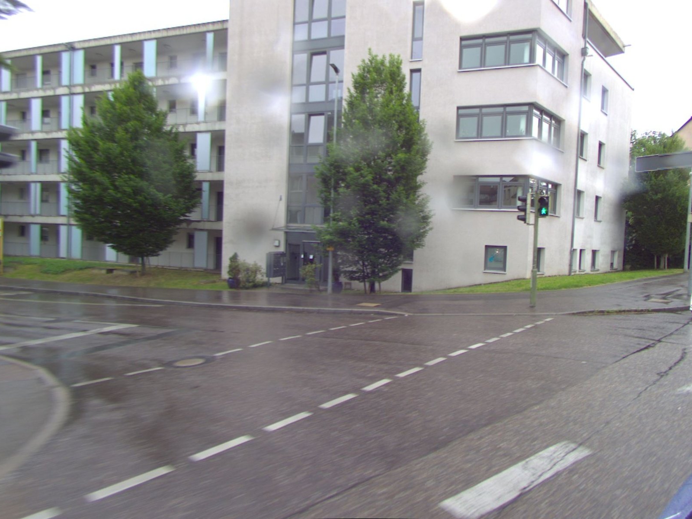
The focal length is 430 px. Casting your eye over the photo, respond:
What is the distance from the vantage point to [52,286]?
21.7 meters

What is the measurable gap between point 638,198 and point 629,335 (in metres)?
20.9

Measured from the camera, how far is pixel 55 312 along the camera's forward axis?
45.1ft

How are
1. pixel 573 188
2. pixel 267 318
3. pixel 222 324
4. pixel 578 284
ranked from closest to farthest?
pixel 222 324, pixel 267 318, pixel 578 284, pixel 573 188

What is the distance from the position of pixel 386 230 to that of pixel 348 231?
1331 millimetres

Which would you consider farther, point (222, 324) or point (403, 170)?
point (403, 170)

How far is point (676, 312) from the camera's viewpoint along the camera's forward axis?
10743mm

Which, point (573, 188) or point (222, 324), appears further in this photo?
point (573, 188)

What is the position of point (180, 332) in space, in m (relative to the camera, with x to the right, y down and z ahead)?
(-3.51, 1.49, 9.34)

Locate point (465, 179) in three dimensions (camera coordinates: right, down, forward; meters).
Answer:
(6.17, -3.98, 21.92)

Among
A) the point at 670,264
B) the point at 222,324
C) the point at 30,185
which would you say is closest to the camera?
the point at 222,324

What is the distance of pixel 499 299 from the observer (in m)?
13.1

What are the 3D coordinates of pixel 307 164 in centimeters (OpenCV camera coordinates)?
(-188, -455, 2132)

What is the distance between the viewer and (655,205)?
929 inches

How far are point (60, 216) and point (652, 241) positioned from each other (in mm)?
38798

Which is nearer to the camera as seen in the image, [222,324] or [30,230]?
[222,324]

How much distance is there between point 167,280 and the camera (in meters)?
22.5

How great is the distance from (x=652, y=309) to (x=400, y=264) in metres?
10.2

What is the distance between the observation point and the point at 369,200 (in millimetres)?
14852

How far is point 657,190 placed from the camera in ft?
75.6

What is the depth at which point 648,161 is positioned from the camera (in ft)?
47.4

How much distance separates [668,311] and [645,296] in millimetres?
1771

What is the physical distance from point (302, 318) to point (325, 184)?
23.4 feet
